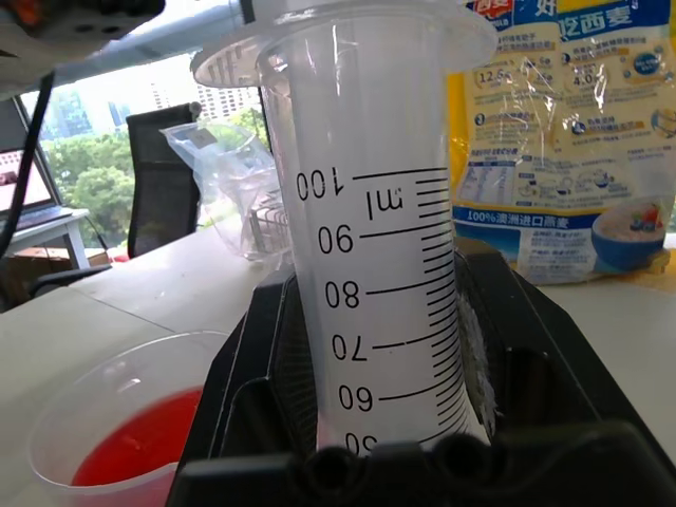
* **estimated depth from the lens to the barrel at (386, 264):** 7.3 cm.
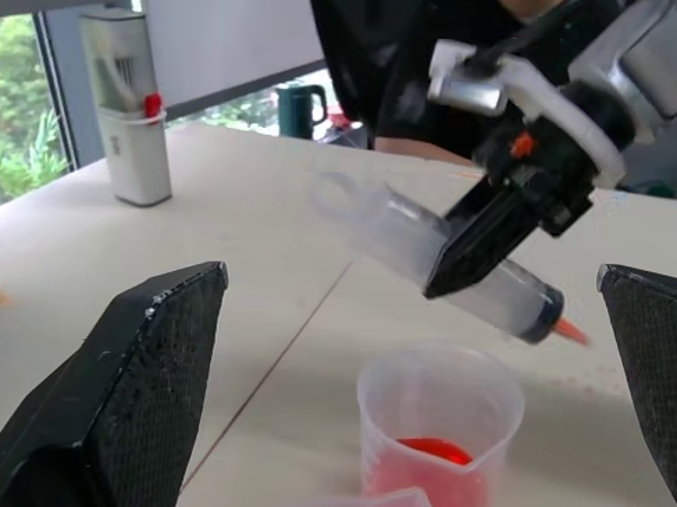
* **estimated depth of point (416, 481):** 24.0 cm.
